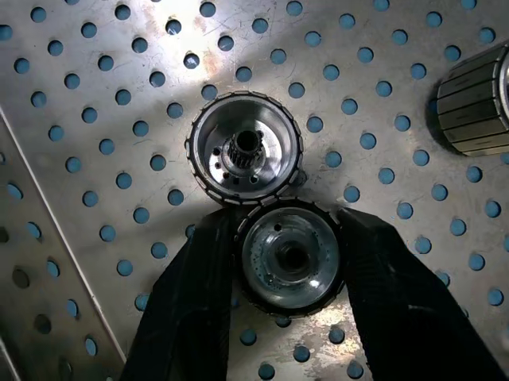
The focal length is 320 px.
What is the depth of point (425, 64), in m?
0.122
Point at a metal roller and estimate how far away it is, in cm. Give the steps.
Position in the image: (472, 93)
Endpoints: (473, 57), (473, 155)
Span in the image = 155 − 57 = 98 px
Physical span ≈ 3.4 cm
Distance = focal length × physical span / span in the image = 320 × 3.4 / 98 = 11.1 cm
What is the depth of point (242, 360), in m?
0.114
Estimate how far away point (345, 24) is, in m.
0.122
